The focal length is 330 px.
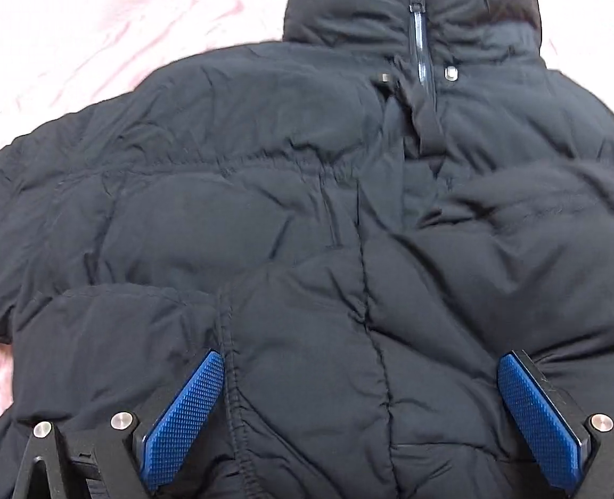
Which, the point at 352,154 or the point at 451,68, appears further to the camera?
the point at 451,68

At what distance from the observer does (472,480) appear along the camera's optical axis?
7.1 centimetres

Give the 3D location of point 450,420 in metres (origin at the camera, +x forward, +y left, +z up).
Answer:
(0.083, -0.042, -0.053)

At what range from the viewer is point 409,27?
213 mm

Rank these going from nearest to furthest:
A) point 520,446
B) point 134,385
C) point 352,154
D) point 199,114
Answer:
point 520,446, point 134,385, point 352,154, point 199,114

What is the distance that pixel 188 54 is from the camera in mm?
323

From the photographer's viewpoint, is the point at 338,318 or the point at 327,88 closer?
the point at 338,318

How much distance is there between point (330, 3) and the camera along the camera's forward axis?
22.7cm

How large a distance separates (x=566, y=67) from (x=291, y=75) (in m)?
0.338

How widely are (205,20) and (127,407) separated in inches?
19.60

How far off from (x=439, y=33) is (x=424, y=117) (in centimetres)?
11.0

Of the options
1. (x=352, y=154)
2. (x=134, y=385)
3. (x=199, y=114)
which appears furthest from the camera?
(x=199, y=114)

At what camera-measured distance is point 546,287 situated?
86 mm

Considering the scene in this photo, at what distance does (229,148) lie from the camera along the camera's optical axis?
18.4cm

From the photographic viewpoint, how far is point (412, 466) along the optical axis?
7.8 centimetres

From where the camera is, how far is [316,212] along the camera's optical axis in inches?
6.01

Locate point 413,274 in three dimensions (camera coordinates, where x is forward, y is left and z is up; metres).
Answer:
(0.106, -0.036, -0.008)

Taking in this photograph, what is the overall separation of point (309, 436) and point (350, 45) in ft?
0.860

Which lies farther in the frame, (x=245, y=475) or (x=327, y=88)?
(x=327, y=88)

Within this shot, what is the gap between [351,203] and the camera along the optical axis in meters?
0.153

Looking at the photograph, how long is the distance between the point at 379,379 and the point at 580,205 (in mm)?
101

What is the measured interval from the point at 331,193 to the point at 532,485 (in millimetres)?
150

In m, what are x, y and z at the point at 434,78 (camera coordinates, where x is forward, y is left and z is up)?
(0.192, -0.084, 0.120)
